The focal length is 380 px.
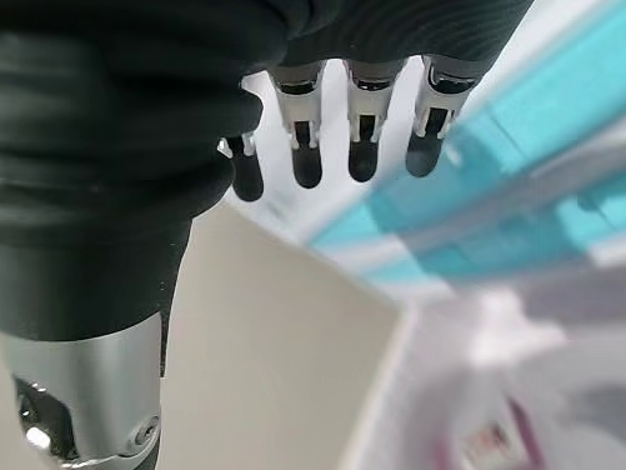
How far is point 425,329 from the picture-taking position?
1.600 ft

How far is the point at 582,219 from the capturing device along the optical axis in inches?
11.85

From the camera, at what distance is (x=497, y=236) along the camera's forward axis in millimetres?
377

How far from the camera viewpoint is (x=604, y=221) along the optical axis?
0.29 meters

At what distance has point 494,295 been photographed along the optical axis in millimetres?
506

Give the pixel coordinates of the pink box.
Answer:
(487, 446)

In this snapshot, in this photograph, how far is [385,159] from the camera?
362mm

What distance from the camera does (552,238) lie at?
1.120ft

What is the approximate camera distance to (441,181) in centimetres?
34.6
